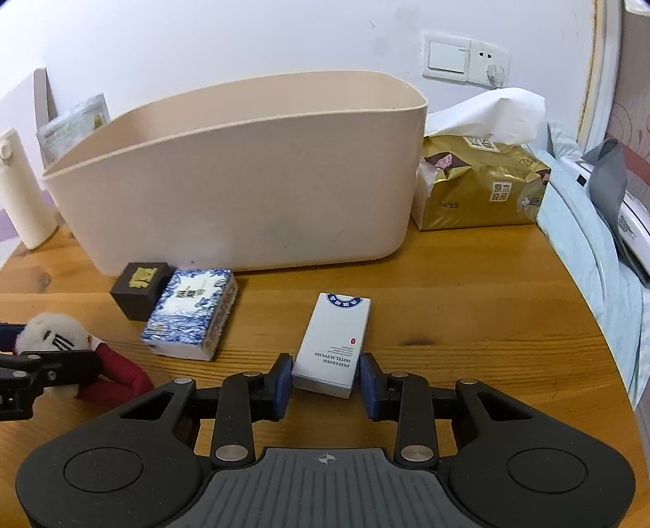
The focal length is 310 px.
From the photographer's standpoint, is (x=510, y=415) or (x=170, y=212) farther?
(x=170, y=212)

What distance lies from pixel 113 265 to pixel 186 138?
0.460ft

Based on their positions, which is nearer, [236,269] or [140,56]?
[236,269]

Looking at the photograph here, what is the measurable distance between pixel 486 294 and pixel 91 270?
1.179 feet

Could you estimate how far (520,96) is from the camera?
215 millimetres

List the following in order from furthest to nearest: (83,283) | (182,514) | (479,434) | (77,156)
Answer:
(83,283), (77,156), (479,434), (182,514)

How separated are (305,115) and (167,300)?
143 millimetres

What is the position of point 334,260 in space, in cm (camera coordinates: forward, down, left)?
(22.4, -0.2, -0.7)

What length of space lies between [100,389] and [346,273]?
0.596ft

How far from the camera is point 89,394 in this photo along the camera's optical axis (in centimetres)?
12.5

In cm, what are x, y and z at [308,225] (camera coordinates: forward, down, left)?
(19.7, -2.4, 1.0)

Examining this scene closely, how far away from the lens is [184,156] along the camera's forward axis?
152 millimetres

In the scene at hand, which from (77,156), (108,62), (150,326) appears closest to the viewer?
(150,326)

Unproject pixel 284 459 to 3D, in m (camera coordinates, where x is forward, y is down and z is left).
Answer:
(0.053, 0.038, 0.008)

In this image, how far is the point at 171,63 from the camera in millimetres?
448

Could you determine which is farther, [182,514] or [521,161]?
[521,161]

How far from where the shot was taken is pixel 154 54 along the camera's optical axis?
1.408 feet

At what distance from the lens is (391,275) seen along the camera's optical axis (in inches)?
8.87

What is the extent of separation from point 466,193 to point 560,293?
11.5cm

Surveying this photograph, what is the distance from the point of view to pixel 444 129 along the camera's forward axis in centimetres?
24.4

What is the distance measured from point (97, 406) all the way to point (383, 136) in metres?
0.242

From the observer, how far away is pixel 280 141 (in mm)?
153

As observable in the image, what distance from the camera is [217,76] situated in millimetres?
477
